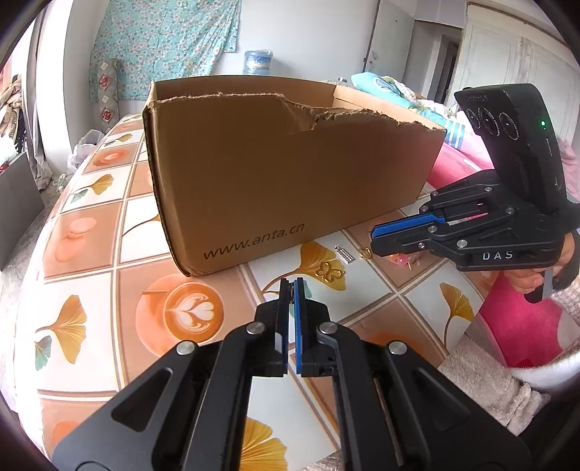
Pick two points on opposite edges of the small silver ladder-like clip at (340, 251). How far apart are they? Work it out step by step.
Actual size ≈ 2.0 cm
Endpoints: (334, 246), (352, 262)
Size in pixels = √((352 - 334)² + (262 - 246)²) = 24 px
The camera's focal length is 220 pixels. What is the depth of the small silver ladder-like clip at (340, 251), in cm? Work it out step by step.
Depth = focal length × actual size / size in pixels = 220 × 2.0 / 24 = 18.3 cm
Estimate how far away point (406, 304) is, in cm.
15.3
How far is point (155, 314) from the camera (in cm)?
11.7
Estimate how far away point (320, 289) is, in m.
0.15
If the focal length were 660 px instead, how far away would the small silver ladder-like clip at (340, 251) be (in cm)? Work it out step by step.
Depth = focal length × actual size / size in pixels = 660 × 2.0 / 24 = 55.0 cm
